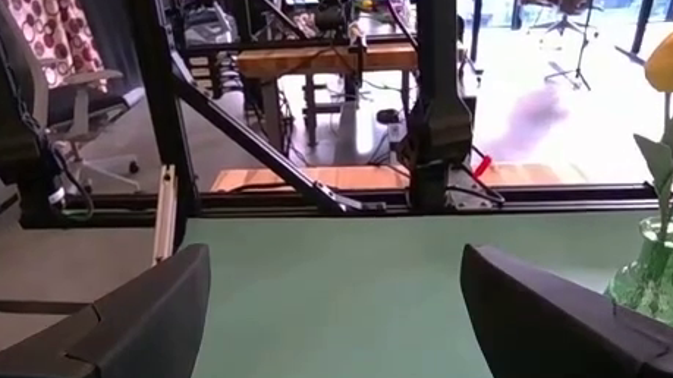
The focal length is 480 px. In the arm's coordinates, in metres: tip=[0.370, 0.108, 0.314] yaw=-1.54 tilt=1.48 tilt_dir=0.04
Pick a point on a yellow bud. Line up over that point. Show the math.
Yellow bud: at (664, 68)
Spot straight below the gripper: below the picture
Error right in the picture ≈ 0.224 m
Error up in the picture ≈ 0.221 m
Picture right, in the arm's axes = (cos(yaw), sin(yaw)) = (cos(-1.54), sin(-1.54)) = (0.031, -1.000)
Picture up, in the arm's axes = (-sin(yaw), cos(yaw)) = (1.000, 0.031)
Move = error right × picture right + error up × picture up = 0.224 × (0.031, -1.000) + 0.221 × (1.000, 0.031) = (0.228, -0.217) m
Goal = tip + move = (0.370, 0.108) + (0.228, -0.217) = (0.598, -0.109) m
Distance to move = √(0.228² + (-0.217)²) = 0.315 m
Lined up before the move (within 0.02 m)? 0.315 ≥ 0.02, so no
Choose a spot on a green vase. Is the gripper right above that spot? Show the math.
Green vase: at (651, 287)
Spot straight below the gripper: below the picture
Error right in the picture ≈ 0.281 m
Error up in the picture ≈ 0.251 m
Picture right, in the arm's axes = (cos(yaw), sin(yaw)) = (cos(-1.54), sin(-1.54)) = (0.031, -1.000)
Picture up, in the arm's axes = (-sin(yaw), cos(yaw)) = (1.000, 0.031)
Move = error right × picture right + error up × picture up = 0.281 × (0.031, -1.000) + 0.251 × (1.000, 0.031) = (0.260, -0.273) m
Goal = tip + move = (0.370, 0.108) + (0.260, -0.273) = (0.630, -0.165) m
Distance to move = √(0.260² + (-0.273)²) = 0.377 m
Lined up (within 0.02 m)? 0.377 ≥ 0.02, so no
